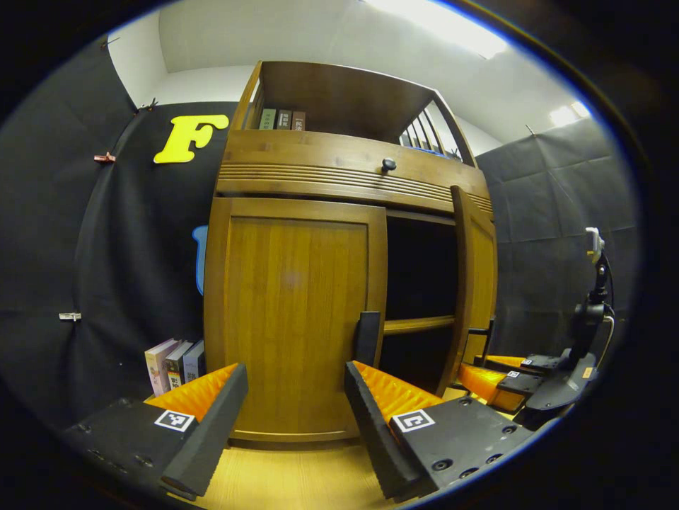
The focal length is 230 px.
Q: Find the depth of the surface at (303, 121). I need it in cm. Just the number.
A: 63.7
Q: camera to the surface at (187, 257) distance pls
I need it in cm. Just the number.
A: 64.4
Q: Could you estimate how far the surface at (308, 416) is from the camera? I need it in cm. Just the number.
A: 30.5
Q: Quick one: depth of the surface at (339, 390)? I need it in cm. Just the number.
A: 32.0
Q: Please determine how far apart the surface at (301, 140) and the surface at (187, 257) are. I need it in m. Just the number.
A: 0.588
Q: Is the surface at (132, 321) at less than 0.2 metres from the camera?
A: No
